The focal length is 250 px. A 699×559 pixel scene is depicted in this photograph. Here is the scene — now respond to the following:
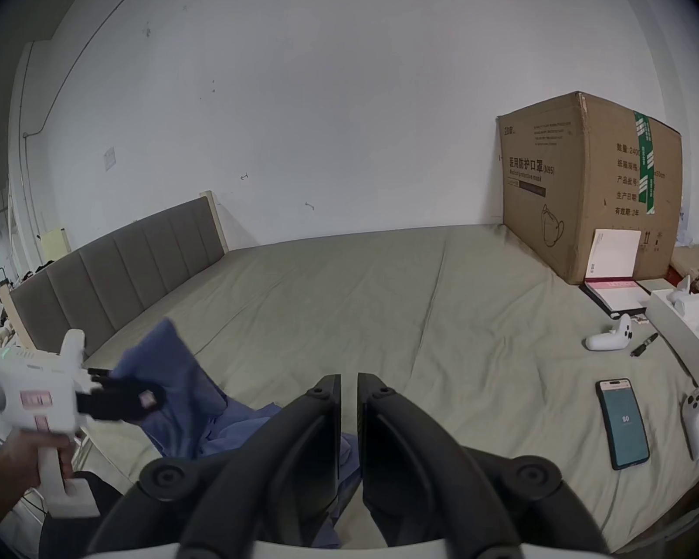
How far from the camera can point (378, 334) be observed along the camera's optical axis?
1.598ft

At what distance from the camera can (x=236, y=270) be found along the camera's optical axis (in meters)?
1.001

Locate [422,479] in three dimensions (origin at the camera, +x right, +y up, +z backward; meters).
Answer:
(0.019, -0.052, -0.049)

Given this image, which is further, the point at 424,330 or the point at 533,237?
the point at 533,237

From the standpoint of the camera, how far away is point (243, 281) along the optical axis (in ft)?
2.841

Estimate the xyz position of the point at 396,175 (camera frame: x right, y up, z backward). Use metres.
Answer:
(0.208, 0.459, -1.019)

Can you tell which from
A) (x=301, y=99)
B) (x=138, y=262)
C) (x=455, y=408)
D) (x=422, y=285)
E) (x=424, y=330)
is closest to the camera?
(x=455, y=408)

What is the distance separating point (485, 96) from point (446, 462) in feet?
4.023

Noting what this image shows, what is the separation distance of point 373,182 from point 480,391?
0.958 metres

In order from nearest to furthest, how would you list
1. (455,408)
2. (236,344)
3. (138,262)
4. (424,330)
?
1. (455,408)
2. (424,330)
3. (236,344)
4. (138,262)

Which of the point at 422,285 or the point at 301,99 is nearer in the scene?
the point at 422,285

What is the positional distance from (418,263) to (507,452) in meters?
0.604

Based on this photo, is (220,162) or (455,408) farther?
(220,162)

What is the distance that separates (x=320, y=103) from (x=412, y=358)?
42.76 inches

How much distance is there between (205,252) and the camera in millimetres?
1180

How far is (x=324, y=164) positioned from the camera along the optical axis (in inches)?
41.61

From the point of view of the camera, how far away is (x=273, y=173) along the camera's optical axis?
3.682 feet

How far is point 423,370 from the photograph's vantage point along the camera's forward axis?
1.251 ft

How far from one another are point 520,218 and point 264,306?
973mm

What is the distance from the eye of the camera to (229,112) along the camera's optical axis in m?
0.999

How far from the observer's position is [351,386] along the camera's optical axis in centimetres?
37.8

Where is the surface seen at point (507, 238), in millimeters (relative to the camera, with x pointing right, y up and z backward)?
(614, 155, -827)

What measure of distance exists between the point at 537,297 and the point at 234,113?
1.470 m
